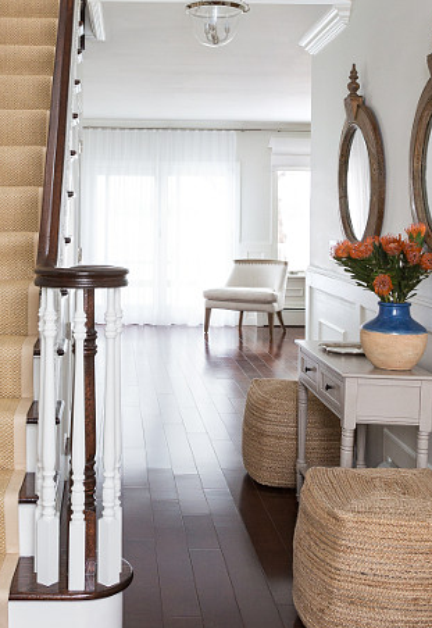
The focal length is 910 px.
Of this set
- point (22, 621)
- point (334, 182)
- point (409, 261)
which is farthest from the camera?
point (334, 182)

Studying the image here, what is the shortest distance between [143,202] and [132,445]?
613 centimetres

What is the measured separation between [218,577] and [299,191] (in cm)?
830

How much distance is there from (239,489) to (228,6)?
7.29 ft

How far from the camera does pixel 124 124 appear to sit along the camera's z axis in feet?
34.9

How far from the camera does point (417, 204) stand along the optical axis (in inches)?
141

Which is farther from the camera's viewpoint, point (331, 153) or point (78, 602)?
point (331, 153)

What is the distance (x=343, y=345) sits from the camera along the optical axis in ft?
12.6

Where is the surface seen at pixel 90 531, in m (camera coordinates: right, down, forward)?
(-0.38, 0.64, 2.80)

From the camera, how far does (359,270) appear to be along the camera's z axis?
3.45 meters

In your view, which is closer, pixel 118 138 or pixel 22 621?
pixel 22 621

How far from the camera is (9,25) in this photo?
4723 mm

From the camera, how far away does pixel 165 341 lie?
9.41 m

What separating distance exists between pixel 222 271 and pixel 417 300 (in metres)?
7.45

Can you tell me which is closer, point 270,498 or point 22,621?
point 22,621

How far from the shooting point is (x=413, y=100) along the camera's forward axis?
12.1 ft

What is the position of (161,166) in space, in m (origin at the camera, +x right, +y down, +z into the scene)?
(-0.65, -1.77, 10.82)

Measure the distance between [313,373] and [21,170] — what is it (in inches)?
61.3

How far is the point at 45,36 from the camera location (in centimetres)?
475

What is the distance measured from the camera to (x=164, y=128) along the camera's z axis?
10.8 metres

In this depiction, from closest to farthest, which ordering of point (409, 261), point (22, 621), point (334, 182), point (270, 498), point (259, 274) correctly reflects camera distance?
1. point (22, 621)
2. point (409, 261)
3. point (270, 498)
4. point (334, 182)
5. point (259, 274)

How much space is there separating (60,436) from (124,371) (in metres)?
4.35

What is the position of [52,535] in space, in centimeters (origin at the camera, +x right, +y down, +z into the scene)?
(-46, 62, 262)
